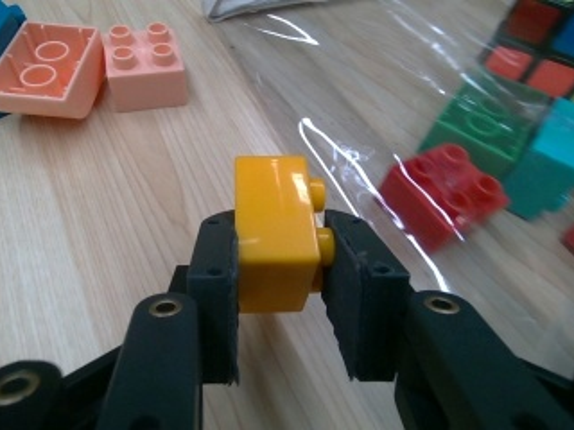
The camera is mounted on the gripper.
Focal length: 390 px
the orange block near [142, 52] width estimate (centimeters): 3
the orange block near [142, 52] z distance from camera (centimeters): 17
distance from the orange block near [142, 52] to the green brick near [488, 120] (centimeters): 15
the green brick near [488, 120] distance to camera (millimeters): 155
